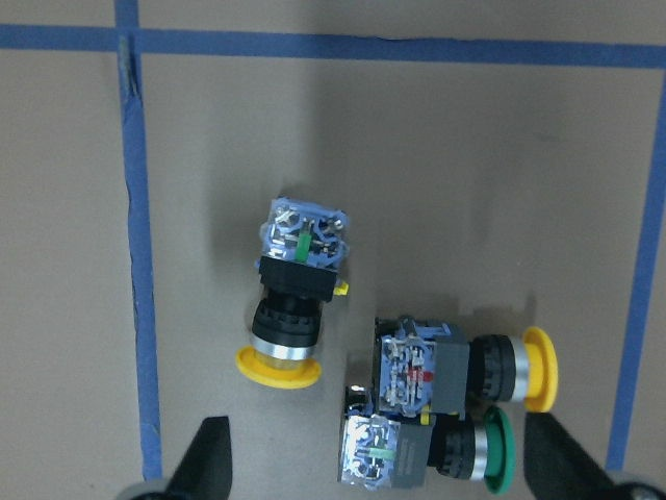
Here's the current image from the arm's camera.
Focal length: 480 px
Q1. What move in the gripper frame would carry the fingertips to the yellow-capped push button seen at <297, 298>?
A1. left 2.9cm, then up 3.3cm, then forward 4.8cm

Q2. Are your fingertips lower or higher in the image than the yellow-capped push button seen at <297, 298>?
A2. lower

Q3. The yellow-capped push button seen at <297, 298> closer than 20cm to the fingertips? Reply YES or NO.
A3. YES

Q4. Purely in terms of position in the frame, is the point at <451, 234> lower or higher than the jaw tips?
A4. higher

